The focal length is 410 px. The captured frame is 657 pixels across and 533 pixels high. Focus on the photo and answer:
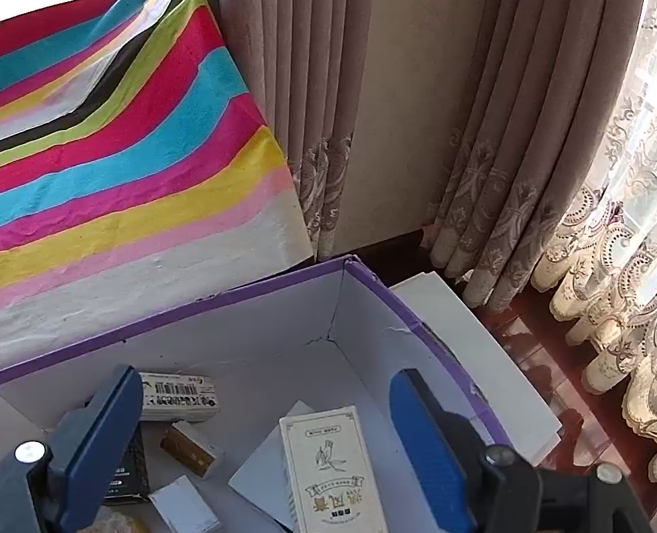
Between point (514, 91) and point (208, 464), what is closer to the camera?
point (208, 464)

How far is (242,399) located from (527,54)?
0.75 metres

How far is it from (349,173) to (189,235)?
58.1 cm

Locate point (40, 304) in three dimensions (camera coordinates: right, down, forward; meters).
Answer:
(-0.213, 0.030, 0.249)

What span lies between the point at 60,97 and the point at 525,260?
0.97 metres

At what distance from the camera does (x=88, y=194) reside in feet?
1.11

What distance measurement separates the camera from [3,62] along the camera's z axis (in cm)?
45.8

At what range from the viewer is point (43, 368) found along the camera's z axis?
221mm

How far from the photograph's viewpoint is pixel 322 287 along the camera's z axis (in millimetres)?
324

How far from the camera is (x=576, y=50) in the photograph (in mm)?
541

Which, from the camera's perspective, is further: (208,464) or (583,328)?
(583,328)

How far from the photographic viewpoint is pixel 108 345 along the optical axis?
24.4cm

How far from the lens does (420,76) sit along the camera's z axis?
2.464ft

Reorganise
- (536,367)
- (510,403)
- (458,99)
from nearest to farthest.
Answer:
(510,403), (458,99), (536,367)

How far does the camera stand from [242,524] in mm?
263

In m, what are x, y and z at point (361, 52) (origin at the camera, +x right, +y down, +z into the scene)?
(0.064, -0.356, 0.617)

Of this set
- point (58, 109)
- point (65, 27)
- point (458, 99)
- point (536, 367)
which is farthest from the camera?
point (536, 367)

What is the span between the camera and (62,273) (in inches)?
10.74

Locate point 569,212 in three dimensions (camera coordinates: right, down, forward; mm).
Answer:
(575, -122, 840)

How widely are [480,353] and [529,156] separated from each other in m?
0.51

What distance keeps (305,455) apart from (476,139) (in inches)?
31.58

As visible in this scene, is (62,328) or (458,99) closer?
(62,328)

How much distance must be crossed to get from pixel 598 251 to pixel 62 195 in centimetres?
100.4
